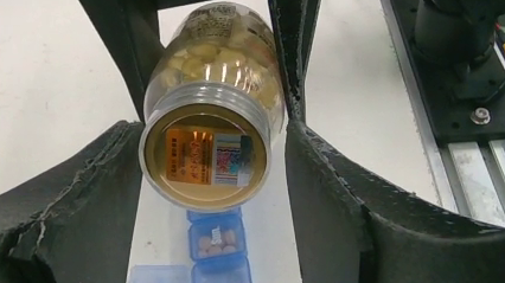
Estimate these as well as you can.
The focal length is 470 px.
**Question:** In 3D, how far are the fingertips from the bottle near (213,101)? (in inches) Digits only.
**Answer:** 0.7

